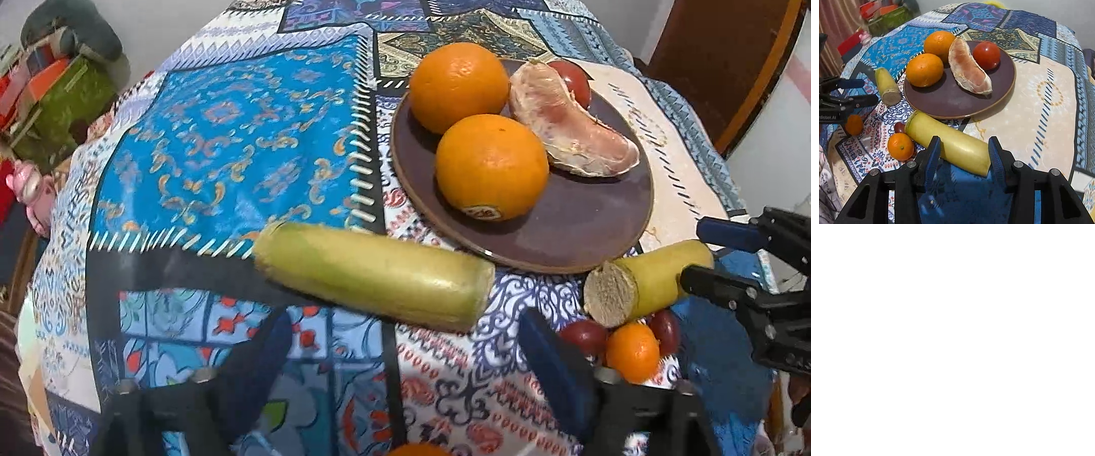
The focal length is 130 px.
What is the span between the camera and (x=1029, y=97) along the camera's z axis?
7.06 inches

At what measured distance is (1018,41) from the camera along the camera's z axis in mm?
297

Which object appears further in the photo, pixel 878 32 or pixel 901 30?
pixel 878 32

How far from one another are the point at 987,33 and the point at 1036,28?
0.614 feet

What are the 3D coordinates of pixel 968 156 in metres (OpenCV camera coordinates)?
(0.010, 0.044, 0.121)

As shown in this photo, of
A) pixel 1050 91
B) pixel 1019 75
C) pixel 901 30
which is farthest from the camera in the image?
pixel 901 30

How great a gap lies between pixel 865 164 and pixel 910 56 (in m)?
0.245

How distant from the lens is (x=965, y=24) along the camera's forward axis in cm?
35.9

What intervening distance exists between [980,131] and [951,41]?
0.157m

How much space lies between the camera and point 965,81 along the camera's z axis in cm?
18.2

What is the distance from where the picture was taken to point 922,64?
0.180 metres

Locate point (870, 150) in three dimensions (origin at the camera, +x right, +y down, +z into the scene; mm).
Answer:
(-131, 59, 155)

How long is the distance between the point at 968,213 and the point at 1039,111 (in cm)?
17.0

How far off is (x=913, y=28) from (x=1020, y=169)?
1.747 ft

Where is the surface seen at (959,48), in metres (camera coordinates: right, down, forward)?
(0.003, -0.099, 0.184)

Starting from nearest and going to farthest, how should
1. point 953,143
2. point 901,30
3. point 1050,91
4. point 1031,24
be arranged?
point 953,143, point 1050,91, point 1031,24, point 901,30

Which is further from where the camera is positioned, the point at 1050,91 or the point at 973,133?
the point at 1050,91

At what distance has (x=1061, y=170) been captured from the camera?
113mm

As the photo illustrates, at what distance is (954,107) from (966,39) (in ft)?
0.797

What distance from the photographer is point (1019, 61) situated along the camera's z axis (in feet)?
0.751

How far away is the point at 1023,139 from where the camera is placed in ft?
0.482

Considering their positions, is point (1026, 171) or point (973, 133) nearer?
point (1026, 171)

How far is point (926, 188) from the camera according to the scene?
0.211 feet
